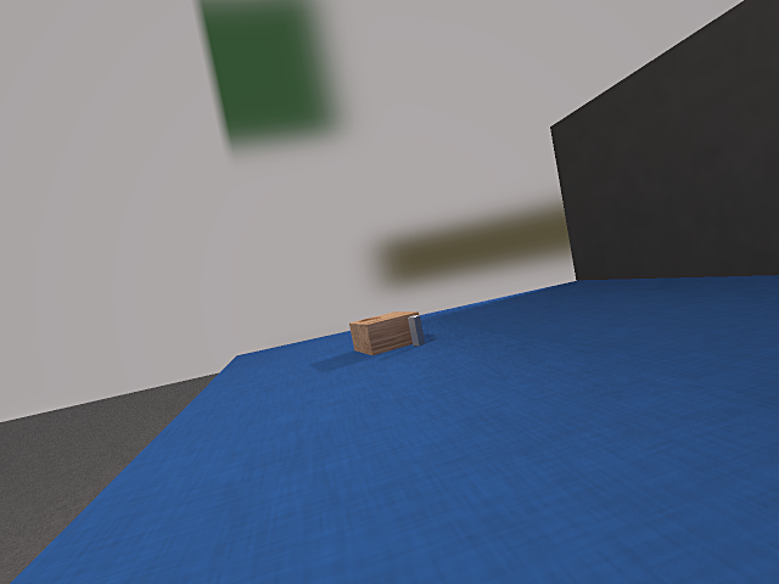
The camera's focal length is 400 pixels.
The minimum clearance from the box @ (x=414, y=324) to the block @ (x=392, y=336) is 14 millimetres.
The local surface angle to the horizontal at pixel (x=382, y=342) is 90 deg.
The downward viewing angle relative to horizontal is 3 deg.
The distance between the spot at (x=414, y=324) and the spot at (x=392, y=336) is 48 millimetres.
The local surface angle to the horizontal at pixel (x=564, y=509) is 0 deg.
